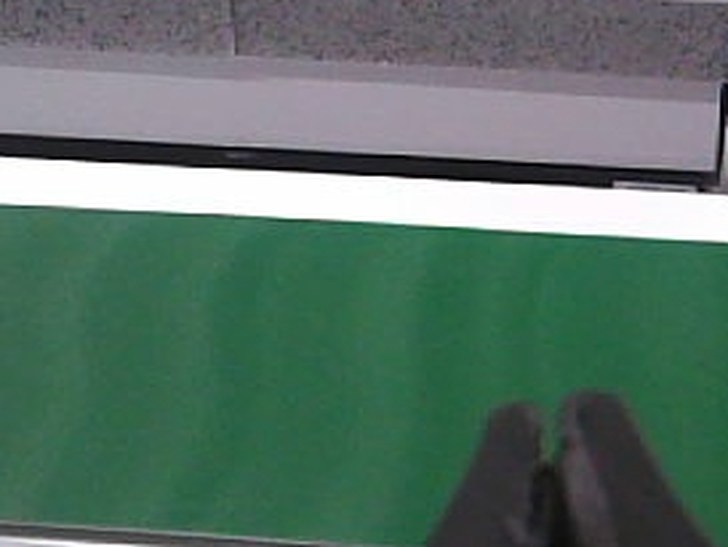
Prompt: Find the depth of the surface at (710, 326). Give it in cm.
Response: The camera sees the surface at (710, 326) at a depth of 36.2 centimeters.

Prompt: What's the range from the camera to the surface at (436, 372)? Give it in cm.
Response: From the lens, the surface at (436, 372) is about 35.2 centimeters away.

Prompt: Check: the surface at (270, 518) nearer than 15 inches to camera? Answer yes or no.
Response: Yes.

